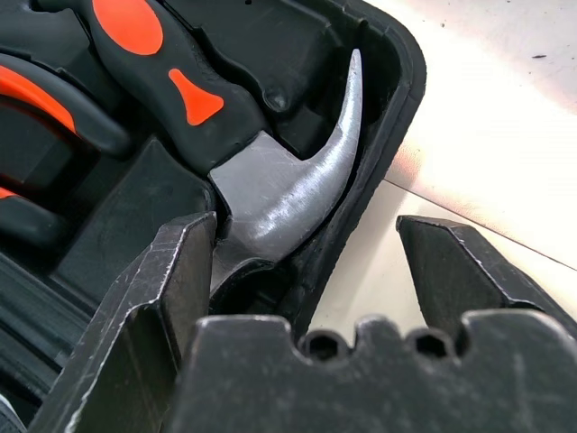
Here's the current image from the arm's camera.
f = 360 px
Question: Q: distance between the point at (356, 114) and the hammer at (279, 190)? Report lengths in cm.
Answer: 3cm.

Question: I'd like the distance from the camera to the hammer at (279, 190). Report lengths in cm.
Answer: 11cm.

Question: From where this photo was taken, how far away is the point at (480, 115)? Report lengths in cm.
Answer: 14cm.

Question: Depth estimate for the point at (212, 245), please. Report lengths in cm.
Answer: 9cm.

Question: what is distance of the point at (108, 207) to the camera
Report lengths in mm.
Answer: 124mm.

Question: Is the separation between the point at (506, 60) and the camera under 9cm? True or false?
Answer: False.

